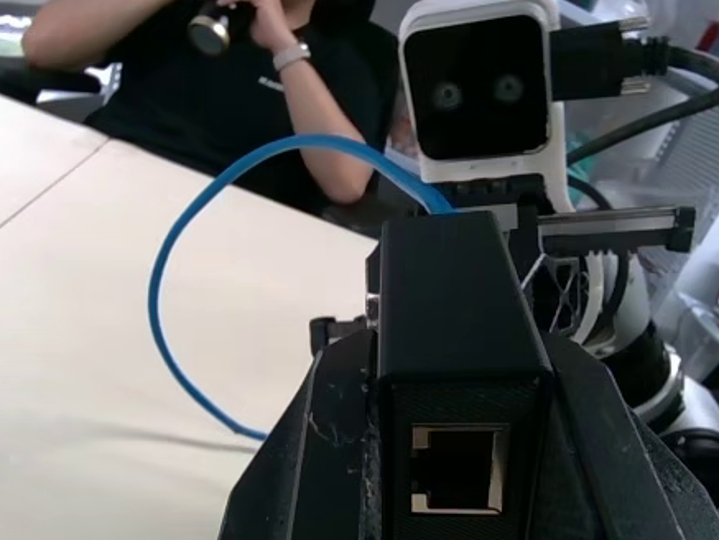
Input: closest to cam between point (x=525, y=162) and point (x=349, y=343)?
Output: point (x=349, y=343)
Input: Need to know how much deeper point (x=287, y=50) is than the small black box at (x=453, y=399). Say it as you would aloud.
Output: ninety centimetres
Input: does point (x=514, y=232) sit closer to the lens than point (x=425, y=504) does
Output: no
Input: how far away is point (x=430, y=46) from the camera in this shot
Say it as you would aloud.
Output: nineteen centimetres
Input: Along the viewing direction, how far away is point (x=535, y=167)? Say it as you would aloud.
Output: twenty centimetres
